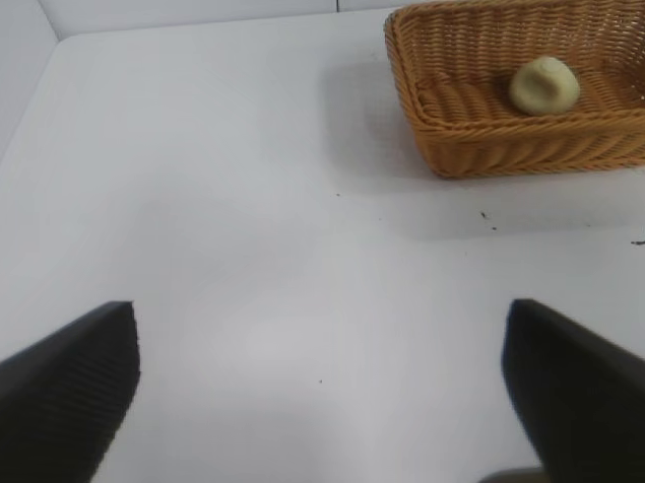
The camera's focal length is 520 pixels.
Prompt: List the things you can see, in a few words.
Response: Wicker basket, pale round object, white surface, dark gripper fingers

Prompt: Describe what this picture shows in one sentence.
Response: A brown wicker basket holding a pale, rounded object sits on a white surface marked with a few dark specks, with dark gripper fingers at the lower edges.

Prompt: The surface at <219, 305> is how far from the basket near <485, 139>?
Response: 22.4 centimeters.

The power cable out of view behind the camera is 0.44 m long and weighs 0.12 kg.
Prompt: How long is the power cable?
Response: The power cable is 0.44 m long.

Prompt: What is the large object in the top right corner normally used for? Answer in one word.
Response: Storage

